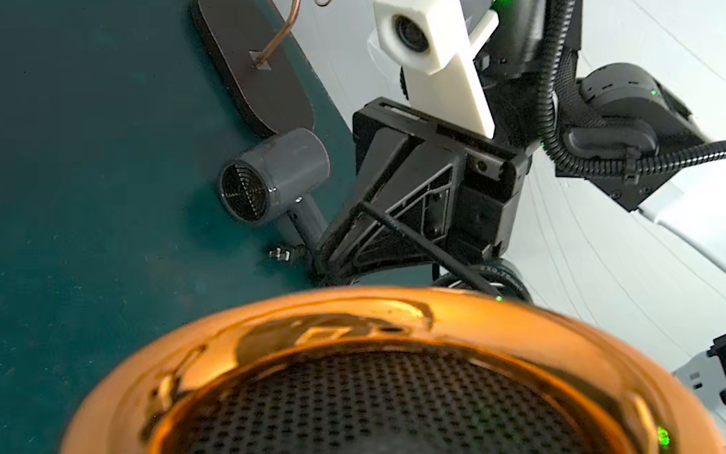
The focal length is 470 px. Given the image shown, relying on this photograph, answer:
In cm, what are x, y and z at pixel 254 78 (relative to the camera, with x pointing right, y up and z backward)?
(-13.3, 17.1, -59.9)

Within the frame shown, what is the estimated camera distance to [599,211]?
68.2 centimetres

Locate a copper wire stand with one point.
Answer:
(253, 65)

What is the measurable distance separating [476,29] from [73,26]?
0.426m

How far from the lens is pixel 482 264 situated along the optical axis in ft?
0.817

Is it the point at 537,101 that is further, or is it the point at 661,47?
the point at 661,47

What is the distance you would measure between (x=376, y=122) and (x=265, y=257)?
0.941 ft

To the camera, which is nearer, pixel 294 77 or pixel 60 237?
pixel 60 237

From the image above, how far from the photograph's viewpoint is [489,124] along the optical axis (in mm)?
233

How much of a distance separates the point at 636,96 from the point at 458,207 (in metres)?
0.126

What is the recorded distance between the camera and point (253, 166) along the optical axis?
46.8 centimetres

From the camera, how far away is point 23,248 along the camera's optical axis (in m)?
0.353

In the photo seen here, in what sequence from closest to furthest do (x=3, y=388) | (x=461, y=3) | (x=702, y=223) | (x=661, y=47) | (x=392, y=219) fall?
(x=461, y=3) → (x=392, y=219) → (x=702, y=223) → (x=3, y=388) → (x=661, y=47)

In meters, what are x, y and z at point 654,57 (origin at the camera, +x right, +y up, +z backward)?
(0.375, 0.201, -0.589)

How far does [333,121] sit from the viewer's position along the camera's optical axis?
0.729 meters

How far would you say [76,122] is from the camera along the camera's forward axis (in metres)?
0.424

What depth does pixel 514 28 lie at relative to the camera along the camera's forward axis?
237mm

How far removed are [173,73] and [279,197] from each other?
0.184 metres
